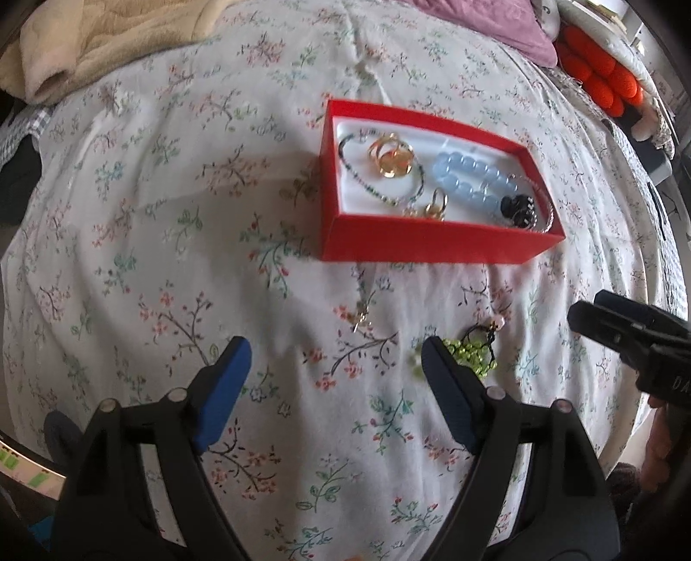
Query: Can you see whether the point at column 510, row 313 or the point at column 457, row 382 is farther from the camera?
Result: Comparing the point at column 510, row 313 with the point at column 457, row 382, the object at greater depth is the point at column 510, row 313.
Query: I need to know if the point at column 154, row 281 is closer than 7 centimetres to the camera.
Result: no
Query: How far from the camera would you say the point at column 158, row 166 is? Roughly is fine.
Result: From the viewpoint of this photo, the point at column 158, row 166 is 18 centimetres away.
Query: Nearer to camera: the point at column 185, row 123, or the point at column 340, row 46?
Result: Comparing how far the point at column 185, row 123 and the point at column 340, row 46 are from the camera, the nearer is the point at column 185, row 123.
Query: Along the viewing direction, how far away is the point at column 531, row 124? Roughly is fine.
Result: The distance from the camera to the point at column 531, row 124 is 26 centimetres.
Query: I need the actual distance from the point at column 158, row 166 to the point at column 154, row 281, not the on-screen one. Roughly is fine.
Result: The 3D distance between the point at column 158, row 166 and the point at column 154, row 281 comes to 11 centimetres.
